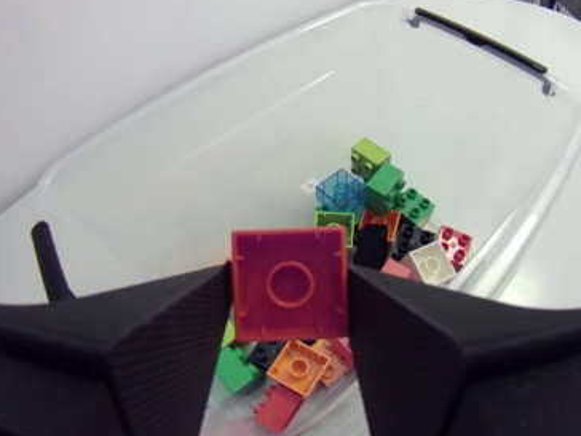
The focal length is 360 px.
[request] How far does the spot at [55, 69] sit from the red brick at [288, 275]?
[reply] Close to 17.0 in.
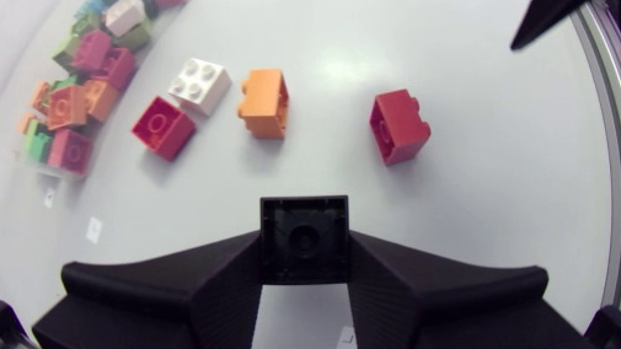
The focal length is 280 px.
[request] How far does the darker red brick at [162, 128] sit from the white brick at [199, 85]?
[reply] Close to 1.4 in.
